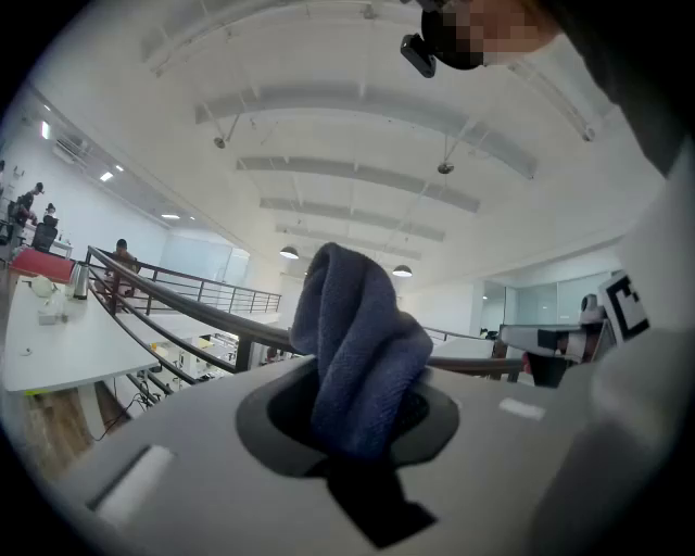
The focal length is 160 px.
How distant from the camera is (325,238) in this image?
4.860 meters

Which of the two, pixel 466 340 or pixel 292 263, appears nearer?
pixel 466 340

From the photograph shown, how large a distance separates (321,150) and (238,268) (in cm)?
394.6

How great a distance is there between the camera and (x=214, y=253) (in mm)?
4361

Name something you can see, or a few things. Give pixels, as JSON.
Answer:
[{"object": "cloth", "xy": [358, 348]}]

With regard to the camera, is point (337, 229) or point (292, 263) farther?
point (292, 263)

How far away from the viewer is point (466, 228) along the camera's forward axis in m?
2.873

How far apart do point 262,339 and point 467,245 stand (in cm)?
361.9

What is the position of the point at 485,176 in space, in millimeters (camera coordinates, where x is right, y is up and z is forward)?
(2062, 1528, 1777)

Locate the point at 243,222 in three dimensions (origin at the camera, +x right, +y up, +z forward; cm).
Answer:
(-247.8, 137.1, 346.5)

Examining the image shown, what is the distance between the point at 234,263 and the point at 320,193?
332.3 centimetres

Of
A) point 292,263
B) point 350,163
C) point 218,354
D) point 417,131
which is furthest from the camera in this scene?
point 292,263

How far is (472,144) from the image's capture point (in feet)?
4.676

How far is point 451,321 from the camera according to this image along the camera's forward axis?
123.48 inches

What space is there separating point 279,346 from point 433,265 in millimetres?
4511

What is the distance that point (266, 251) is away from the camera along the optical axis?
16.046ft

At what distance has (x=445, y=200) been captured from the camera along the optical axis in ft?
8.132

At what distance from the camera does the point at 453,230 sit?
3.341m
